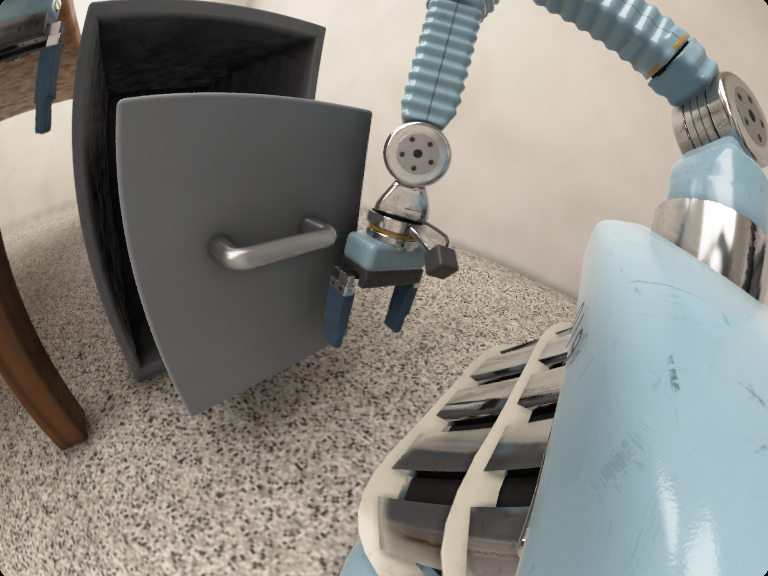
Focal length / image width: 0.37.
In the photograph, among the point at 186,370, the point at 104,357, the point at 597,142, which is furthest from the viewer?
the point at 597,142

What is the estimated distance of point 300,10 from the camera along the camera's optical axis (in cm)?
127.4

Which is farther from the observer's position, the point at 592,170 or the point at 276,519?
the point at 592,170

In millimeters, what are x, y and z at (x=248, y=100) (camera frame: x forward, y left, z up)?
(179, 109, 151)

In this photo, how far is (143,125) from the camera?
0.126 m

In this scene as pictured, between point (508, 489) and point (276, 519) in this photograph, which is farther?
point (276, 519)

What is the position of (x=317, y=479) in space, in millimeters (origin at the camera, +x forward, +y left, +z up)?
(316, 88, -254)

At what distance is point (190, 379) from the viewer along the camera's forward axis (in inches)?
9.46

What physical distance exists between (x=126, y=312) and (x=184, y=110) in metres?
0.538

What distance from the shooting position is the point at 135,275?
0.547 ft

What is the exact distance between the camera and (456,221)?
1.164m

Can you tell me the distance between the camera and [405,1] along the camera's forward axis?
889 millimetres

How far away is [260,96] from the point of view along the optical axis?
0.185 m

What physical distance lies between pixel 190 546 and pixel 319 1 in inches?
93.43

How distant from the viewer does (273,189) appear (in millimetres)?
239

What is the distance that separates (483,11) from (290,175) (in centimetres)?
28.9

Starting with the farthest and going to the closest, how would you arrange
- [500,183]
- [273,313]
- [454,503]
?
[500,183] → [273,313] → [454,503]

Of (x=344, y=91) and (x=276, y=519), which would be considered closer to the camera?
(x=276, y=519)

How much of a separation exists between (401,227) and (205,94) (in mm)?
222

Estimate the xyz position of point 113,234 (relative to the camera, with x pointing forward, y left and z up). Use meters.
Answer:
(0.551, 0.770, 0.152)

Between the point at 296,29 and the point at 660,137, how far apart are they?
42.36 inches

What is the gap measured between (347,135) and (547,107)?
92.6cm

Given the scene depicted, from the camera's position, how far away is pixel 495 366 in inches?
11.26
